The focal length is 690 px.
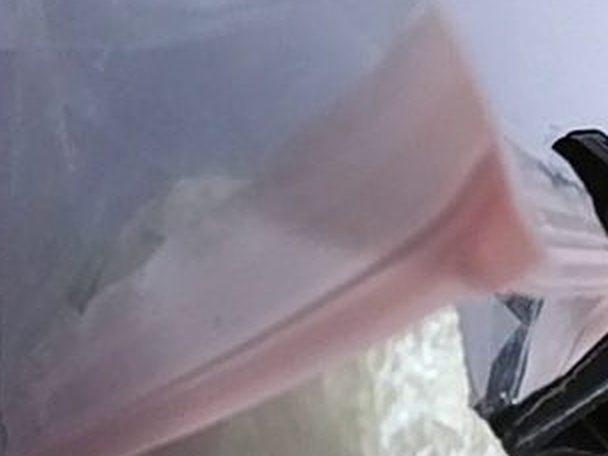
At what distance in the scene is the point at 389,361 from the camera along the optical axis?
0.069m

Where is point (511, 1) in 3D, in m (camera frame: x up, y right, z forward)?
(0.175, 0.160, 0.495)

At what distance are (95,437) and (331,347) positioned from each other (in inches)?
1.32

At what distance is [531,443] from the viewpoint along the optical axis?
11.7 cm

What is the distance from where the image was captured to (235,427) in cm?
7.0

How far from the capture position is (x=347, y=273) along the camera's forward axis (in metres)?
0.072

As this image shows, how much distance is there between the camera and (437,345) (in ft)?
0.239

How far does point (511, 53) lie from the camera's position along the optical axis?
503 mm

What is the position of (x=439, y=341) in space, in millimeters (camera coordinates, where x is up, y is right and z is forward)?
(-12, 15, 73)

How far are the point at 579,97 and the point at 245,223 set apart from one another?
49.4cm

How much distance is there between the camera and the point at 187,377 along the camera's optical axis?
74 mm

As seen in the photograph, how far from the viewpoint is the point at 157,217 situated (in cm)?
8.6

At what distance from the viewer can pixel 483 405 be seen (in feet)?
0.385

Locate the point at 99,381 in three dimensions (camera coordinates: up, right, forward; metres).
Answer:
(-0.019, -0.025, 0.082)

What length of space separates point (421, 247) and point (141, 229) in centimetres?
3.6
